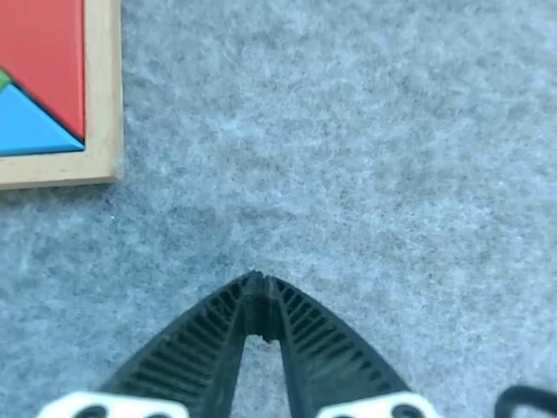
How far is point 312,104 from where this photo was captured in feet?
0.46

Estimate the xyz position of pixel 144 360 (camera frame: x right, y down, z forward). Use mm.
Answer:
(-31, 33, 86)

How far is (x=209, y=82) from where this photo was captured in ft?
0.46

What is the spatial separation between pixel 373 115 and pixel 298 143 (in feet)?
0.09

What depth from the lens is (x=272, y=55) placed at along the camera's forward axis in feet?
0.46

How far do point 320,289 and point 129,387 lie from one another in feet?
0.22

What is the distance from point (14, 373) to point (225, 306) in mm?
77

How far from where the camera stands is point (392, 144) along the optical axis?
13.7cm

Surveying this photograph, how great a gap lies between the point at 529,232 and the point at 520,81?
0.05 metres

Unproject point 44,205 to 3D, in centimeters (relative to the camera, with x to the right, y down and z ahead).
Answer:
(-8.2, -0.1, 13.2)

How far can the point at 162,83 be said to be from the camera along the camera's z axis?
0.455 feet

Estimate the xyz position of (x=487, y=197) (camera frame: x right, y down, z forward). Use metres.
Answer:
(0.068, -0.004, 0.135)

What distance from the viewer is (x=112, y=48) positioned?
13.5 cm

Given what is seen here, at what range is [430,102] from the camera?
140 millimetres

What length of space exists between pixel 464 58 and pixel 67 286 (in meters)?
0.16

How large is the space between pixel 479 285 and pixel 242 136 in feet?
0.31

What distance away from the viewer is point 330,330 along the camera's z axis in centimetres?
9.6

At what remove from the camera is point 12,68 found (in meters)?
0.13
